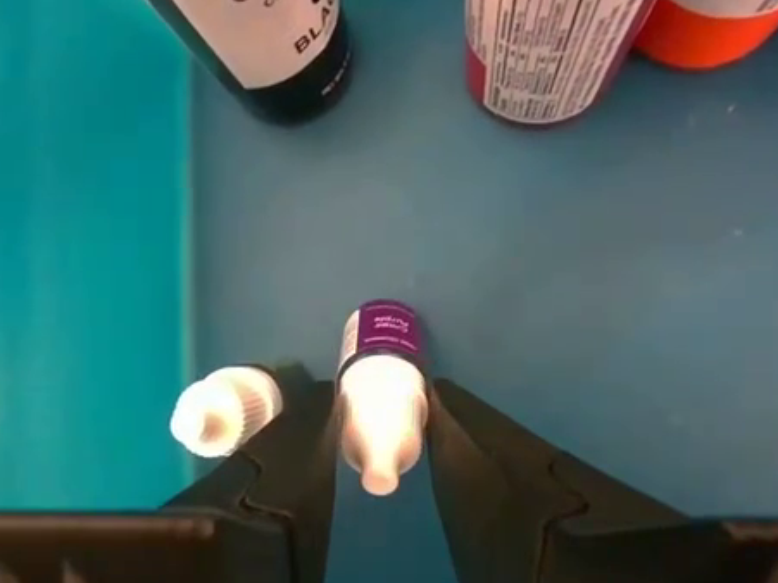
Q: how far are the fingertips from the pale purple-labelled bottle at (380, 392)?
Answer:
1.3 centimeters
